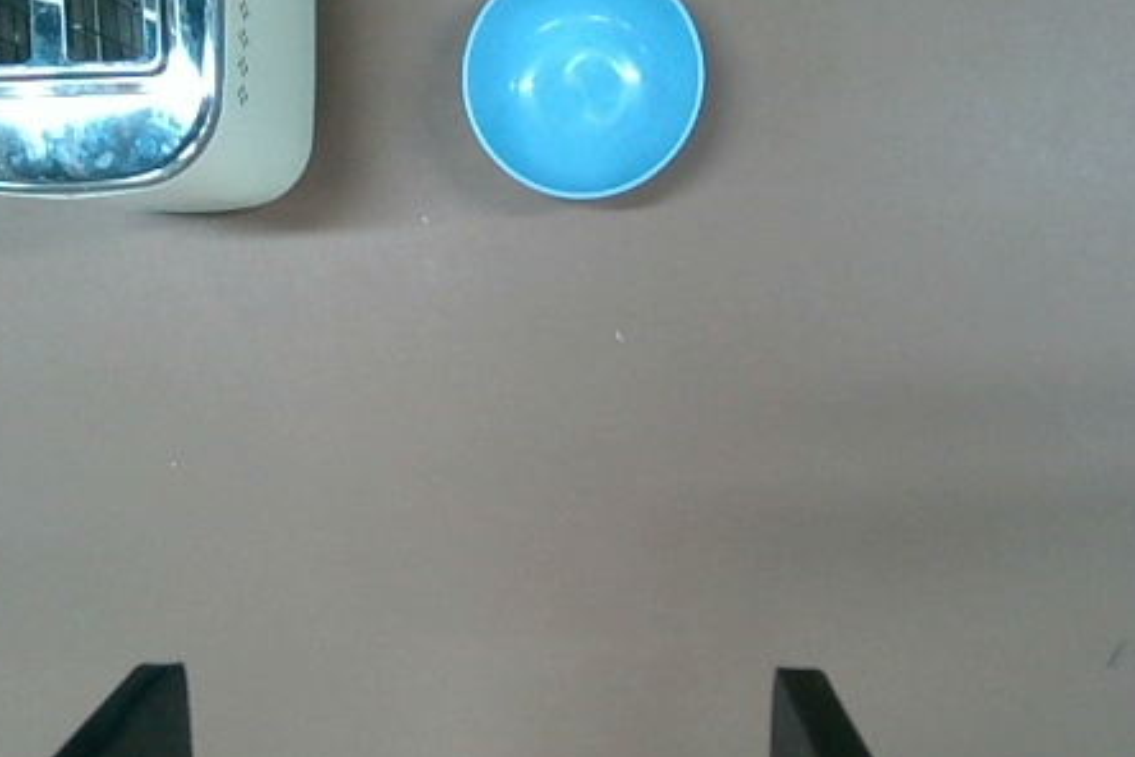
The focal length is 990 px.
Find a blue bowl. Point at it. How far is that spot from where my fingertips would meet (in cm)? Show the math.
Where the fingertips would meet: pixel (480, 728), depth ≈ 16.4 cm
Blue bowl: pixel (581, 75), depth ≈ 59.4 cm
Ahead = object depth - fingertip depth = 59.4 - 16.4 = 43.0 cm
Right of the fingertips ≈ 3.4 cm
Down from the fingertips ≈ -22.9 cm
Straight-line distance = √(ahead² + right² + down²) = √(43.0² + 3.4² + (-22.9)²) = 48.8 cm
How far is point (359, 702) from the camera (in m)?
0.649
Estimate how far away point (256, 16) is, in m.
0.484
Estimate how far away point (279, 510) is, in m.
0.640
